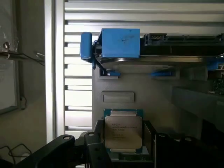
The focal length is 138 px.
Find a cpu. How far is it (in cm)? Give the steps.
Position in the image: (123, 132)
Edge pixels: (122, 152), (123, 110)
Size in the image = √((123 − 122)² + (152 − 110)²) = 42 px
Physical size ≈ 4.2 cm
Depth = focal length × physical size ÷ size in the image = 138 × 4.2 ÷ 42 = 13.8 cm
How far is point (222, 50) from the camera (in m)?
0.10
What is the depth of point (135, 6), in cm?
24.7
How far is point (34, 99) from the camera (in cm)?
109.6
